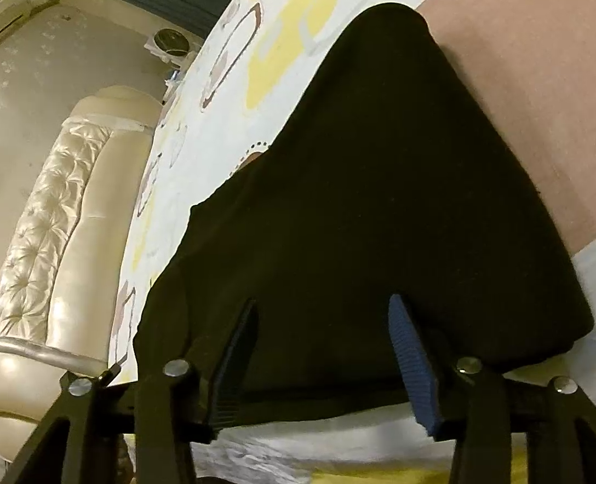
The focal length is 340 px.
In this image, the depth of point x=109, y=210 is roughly 52.3 in.
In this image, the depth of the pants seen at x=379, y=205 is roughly 5.4 in.
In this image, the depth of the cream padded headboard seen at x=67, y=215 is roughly 49.0 in.
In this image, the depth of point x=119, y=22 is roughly 88.3 in.
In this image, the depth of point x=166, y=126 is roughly 52.4 in.
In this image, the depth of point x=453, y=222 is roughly 4.3 in.
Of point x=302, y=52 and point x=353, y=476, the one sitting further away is point x=302, y=52.
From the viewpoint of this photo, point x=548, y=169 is 3.6 in away.
